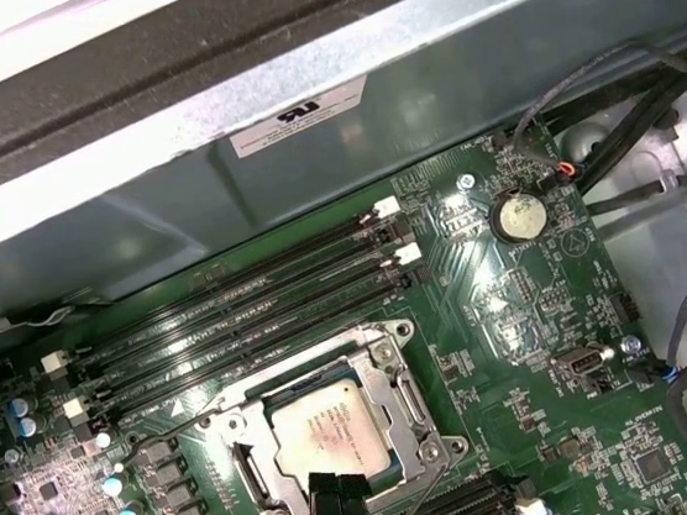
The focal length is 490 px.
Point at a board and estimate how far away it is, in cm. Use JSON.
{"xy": [497, 306], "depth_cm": 21.2}
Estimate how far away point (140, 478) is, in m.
0.210
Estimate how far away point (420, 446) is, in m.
0.204
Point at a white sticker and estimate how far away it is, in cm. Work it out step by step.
Position in the image: (341, 99)
Endpoints: (233, 148), (363, 89)
Size in pixels = √((363 − 233)² + (148 − 89)²) = 143 px
True size ≈ 3.0 cm
Depth = focal length × true size ÷ size in pixels = 490 × 3.0 ÷ 143 = 10.3 cm
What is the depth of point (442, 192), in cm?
21.2
